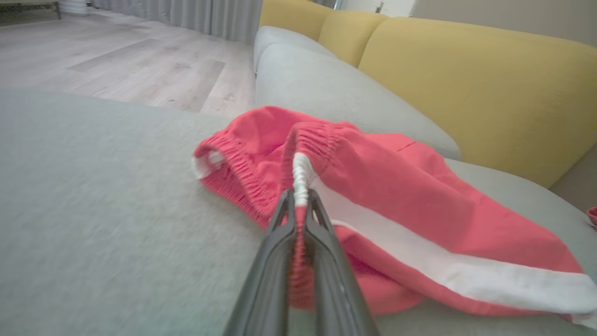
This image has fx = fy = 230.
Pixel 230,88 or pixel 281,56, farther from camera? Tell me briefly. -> The more distant is pixel 230,88.
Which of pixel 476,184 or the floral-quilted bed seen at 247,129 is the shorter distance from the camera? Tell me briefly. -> No floral-quilted bed in view, so I can't say.
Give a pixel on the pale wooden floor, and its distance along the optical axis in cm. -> 116,69, 126.7 centimeters
